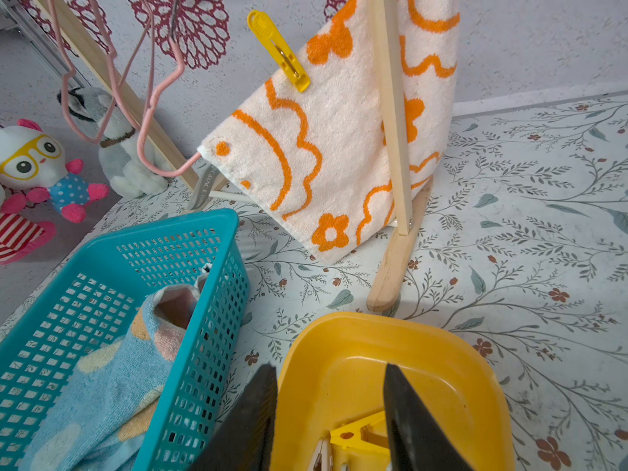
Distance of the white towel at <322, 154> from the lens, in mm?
252 mm, roughly.
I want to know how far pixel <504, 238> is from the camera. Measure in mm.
Close to 297 mm.
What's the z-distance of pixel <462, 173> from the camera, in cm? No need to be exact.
Depth: 38 cm.
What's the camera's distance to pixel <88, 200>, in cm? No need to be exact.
68 cm or so.
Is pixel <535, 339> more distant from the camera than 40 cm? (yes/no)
no
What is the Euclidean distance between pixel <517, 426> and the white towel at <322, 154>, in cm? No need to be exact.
Just about 27 cm.
